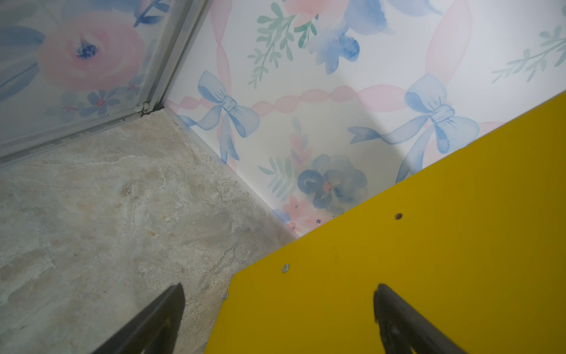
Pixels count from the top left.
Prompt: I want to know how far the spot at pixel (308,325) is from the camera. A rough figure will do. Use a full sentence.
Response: In this image, the depth of the spot at pixel (308,325) is roughly 7 in.

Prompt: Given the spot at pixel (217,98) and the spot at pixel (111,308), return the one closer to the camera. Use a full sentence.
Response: Of the spot at pixel (217,98) and the spot at pixel (111,308), the lower depth value goes to the spot at pixel (111,308).

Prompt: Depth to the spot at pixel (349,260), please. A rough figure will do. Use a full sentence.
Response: From where the picture was taken, the spot at pixel (349,260) is about 7 in away.

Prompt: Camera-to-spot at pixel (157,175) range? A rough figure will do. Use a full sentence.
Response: The scene depth at the spot at pixel (157,175) is 13 in.

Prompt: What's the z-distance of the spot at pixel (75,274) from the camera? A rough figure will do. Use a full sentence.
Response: The spot at pixel (75,274) has a depth from the camera of 8 in.

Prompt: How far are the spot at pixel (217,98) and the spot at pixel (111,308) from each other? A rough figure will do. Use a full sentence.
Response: The vector from the spot at pixel (217,98) to the spot at pixel (111,308) has a length of 14 in.

